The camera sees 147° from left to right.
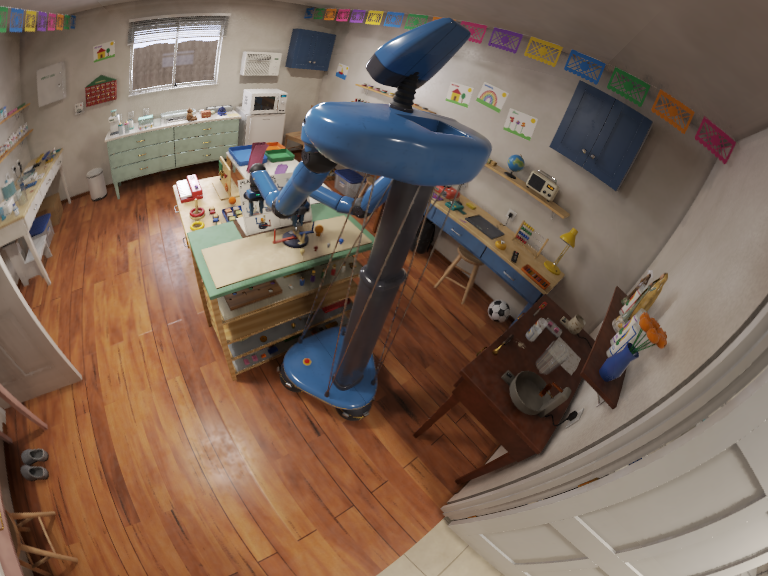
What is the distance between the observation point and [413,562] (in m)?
1.144

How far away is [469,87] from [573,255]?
180.3 cm

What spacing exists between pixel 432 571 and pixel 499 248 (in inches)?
88.01

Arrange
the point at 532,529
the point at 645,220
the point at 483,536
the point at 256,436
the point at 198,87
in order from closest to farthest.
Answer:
the point at 532,529 < the point at 483,536 < the point at 256,436 < the point at 645,220 < the point at 198,87

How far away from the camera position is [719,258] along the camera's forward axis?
0.574 metres

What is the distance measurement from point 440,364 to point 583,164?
1.852m

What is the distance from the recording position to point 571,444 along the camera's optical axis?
0.838 meters

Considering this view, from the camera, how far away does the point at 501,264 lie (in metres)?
2.175

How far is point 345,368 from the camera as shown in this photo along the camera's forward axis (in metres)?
1.432

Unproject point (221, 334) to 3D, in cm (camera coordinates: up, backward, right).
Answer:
(-23.4, -134.5, -81.8)

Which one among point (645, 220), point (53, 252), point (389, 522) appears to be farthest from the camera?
point (53, 252)

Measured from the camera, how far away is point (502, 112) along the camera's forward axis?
7.168ft

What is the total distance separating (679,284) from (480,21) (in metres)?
2.500

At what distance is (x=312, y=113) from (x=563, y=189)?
86.87 inches

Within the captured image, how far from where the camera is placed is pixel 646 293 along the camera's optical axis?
0.924m

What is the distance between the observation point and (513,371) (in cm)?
128.8

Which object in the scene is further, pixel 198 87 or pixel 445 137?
pixel 198 87

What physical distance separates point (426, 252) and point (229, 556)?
3.186 m

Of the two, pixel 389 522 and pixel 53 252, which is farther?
pixel 53 252

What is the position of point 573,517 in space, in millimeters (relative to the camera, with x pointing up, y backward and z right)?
(-816, -689, 674)

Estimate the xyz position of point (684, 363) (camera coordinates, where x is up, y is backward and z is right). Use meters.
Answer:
(-0.206, -0.503, 0.822)

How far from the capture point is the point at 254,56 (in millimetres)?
2790
